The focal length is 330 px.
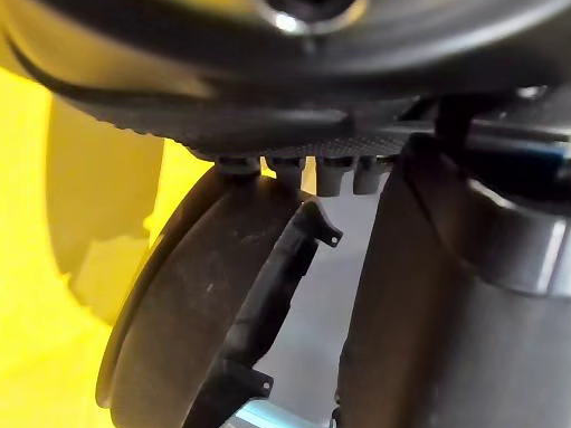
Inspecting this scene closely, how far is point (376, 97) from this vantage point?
49 millimetres

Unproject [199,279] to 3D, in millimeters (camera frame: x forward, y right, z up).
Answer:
(128, -32, -25)

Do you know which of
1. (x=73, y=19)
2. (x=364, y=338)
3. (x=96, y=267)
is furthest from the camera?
(x=96, y=267)

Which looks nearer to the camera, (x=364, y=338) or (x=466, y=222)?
(x=466, y=222)

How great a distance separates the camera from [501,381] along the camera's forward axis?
0.156ft

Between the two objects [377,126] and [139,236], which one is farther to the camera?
[139,236]

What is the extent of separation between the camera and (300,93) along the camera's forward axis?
0.048m

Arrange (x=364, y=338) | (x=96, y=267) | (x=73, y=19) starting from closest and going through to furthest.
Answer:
(x=73, y=19) < (x=364, y=338) < (x=96, y=267)

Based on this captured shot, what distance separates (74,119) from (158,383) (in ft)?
0.323

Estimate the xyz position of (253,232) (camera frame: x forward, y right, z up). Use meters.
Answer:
(0.131, -0.012, -0.008)

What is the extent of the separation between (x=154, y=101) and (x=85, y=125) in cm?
5.3

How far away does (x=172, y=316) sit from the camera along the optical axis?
129mm

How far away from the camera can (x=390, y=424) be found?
0.195 feet

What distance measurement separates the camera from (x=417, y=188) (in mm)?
59

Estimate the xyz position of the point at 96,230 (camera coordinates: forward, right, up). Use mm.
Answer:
(113, -61, -6)

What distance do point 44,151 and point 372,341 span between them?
0.092 meters

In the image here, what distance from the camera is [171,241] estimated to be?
0.135 m

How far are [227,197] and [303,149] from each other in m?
0.063

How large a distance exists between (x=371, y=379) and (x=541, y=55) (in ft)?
0.207

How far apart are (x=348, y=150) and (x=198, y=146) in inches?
1.45

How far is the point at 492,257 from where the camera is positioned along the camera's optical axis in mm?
45

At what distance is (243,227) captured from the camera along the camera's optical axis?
0.434ft

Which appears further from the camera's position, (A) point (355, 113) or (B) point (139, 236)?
(B) point (139, 236)
